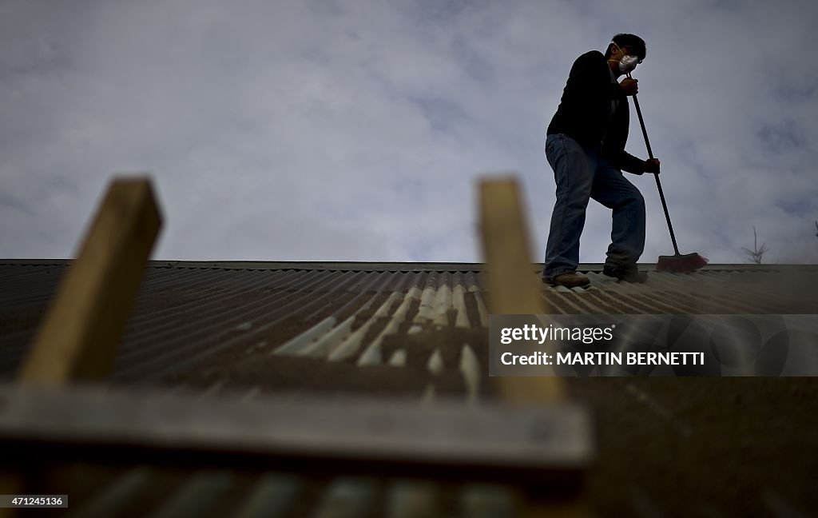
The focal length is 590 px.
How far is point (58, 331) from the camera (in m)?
1.31
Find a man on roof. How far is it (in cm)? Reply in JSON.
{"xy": [597, 162], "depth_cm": 351.4}
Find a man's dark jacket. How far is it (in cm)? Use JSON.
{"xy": [595, 111], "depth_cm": 341.9}
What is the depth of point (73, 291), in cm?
134.0
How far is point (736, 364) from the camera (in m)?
2.05
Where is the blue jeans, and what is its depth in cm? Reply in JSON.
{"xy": [573, 204], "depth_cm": 329.9}
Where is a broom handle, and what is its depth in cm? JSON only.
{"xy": [655, 175], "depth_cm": 422.8}
